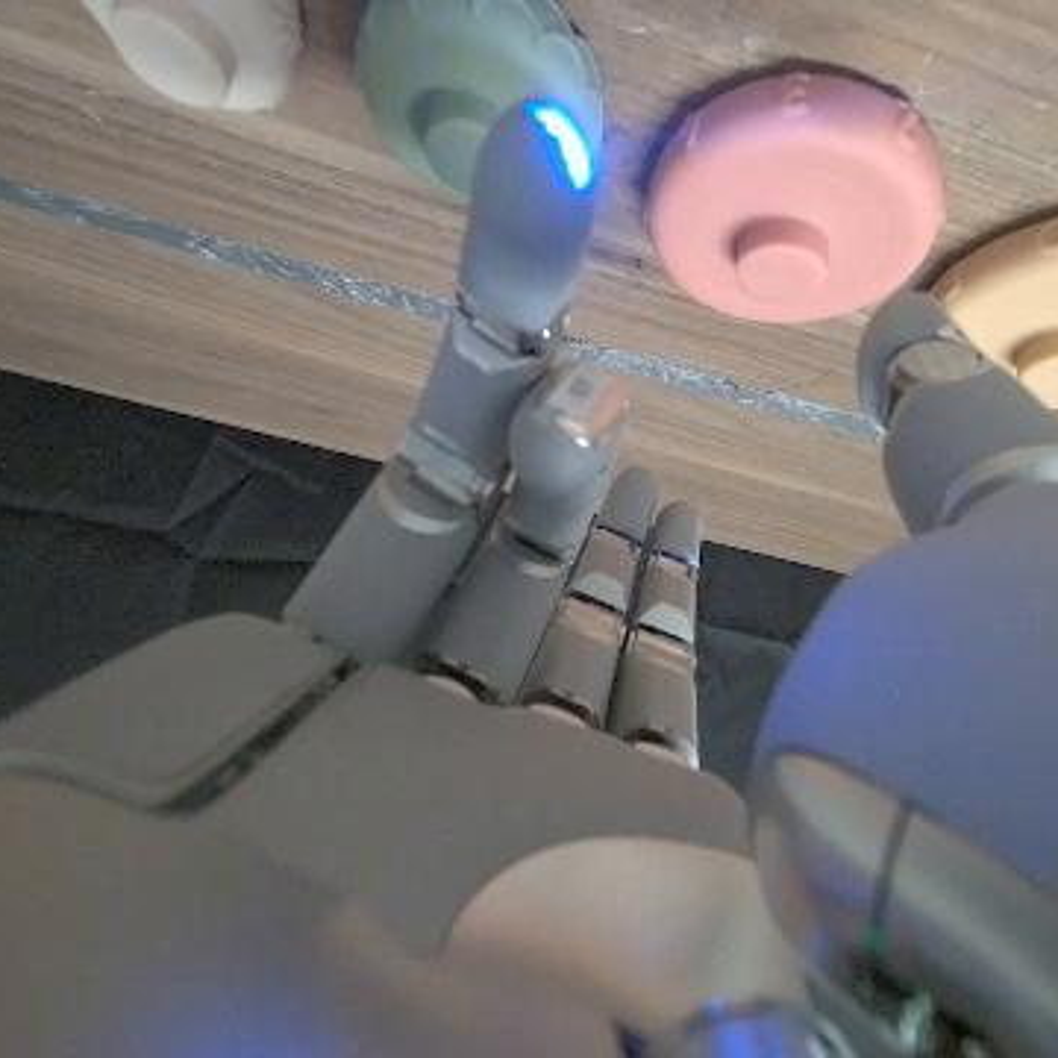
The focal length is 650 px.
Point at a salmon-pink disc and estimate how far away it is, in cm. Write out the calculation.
Position in the image: (800, 189)
Opposite edges: (648, 198), (941, 198)
Apparent size = 941 - 648 = 293 px
Real size: about 7.7 cm
Depth = focal length * real size / apparent size = 650 * 7.7 / 293 = 17.1 cm
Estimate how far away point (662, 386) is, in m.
0.320
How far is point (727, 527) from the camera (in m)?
0.525
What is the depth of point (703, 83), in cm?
16.5
